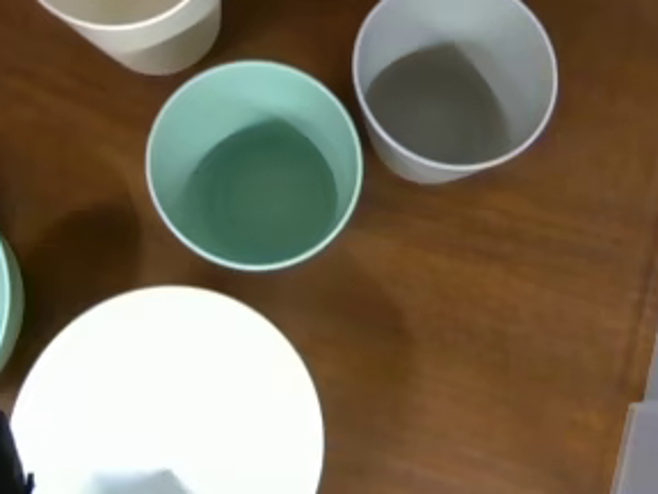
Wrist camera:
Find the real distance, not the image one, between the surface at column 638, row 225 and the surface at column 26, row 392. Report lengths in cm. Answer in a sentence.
The surface at column 638, row 225 and the surface at column 26, row 392 sit about 27.9 cm from each other.
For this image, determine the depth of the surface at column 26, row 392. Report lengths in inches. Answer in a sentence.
The depth of the surface at column 26, row 392 is 11.8 in.
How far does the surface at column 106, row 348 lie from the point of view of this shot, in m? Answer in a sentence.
The surface at column 106, row 348 sits 0.319 m from the camera.
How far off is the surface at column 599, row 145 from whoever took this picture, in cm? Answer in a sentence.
The distance from the camera to the surface at column 599, row 145 is 35.5 cm.
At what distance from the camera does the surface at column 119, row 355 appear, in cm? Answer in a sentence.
The surface at column 119, row 355 has a depth from the camera of 32.7 cm.
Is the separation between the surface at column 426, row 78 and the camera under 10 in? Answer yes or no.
No.
